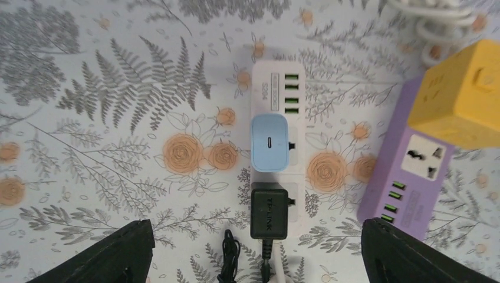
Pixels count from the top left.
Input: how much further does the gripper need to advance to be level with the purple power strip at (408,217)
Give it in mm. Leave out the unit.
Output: 105
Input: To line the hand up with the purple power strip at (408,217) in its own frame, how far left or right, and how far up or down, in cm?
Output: right 13.7; down 8.6
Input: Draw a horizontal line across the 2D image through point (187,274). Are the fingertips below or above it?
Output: above
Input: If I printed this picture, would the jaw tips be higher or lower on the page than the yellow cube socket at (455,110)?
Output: lower
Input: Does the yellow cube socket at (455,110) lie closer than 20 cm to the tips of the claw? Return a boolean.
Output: true
